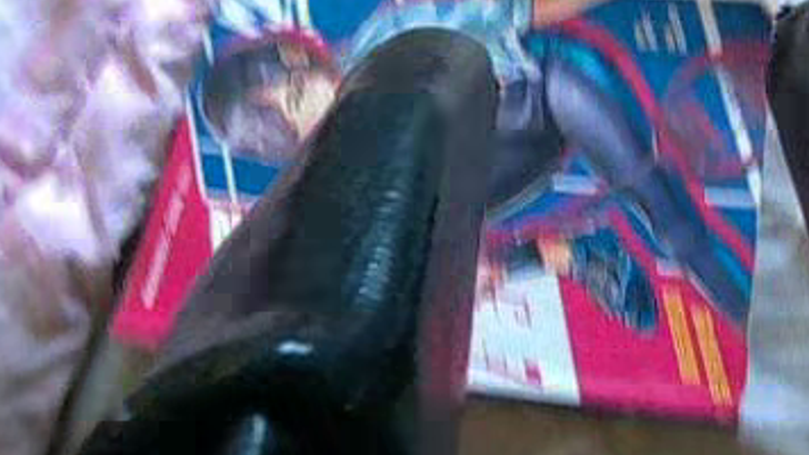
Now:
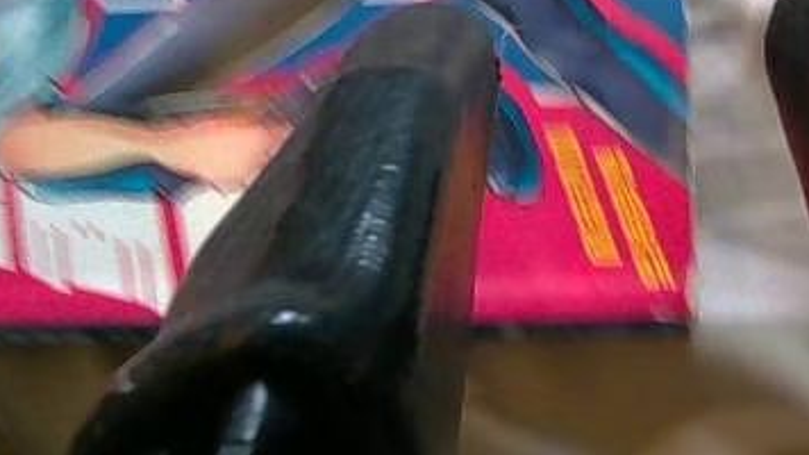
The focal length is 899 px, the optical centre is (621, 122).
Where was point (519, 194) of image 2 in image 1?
[641, 331]
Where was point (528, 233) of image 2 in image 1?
[645, 355]
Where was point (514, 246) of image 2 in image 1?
[636, 362]
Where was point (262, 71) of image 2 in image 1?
[489, 228]
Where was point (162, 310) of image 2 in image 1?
hidden
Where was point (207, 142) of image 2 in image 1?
hidden
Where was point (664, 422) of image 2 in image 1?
out of view
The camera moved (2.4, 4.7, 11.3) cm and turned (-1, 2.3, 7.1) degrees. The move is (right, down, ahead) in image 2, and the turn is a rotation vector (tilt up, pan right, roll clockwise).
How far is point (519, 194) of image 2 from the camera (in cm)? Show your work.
Same point in image 1: (641, 331)
Lens distortion: small
Corrected for the turn = (641, 331) rotated by (1, -2.3, -7.1) degrees = (630, 313)
Disparity in y = 313 - 194 = 119 px
Pixels from centre = 313 - 122 = 191 px
Depth = (focal length · move down - pixels from centre · move ahead) / disparity = (899 · 4.7 - 191 · 11.3) / 119 = (4225.3 - 2158.3) / 119 = 2067 / 119 = 17.4 cm
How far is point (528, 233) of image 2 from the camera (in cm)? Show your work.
Same point in image 1: (645, 355)
Lens distortion: small
Corrected for the turn = (645, 355) rotated by (1, -2.3, -7.1) degrees = (636, 336)
Disparity in x = 636 - 528 = 108 px
Pixels from centre = 636 - 621 = 15 px
Depth = (focal length · move right - pixels from centre · move ahead) / disparity = (899 · 2.4 - 15 · 11.3) / 108 = (2157.6 - 169.5) / 108 = 1988.1 / 108 = 18.4 cm
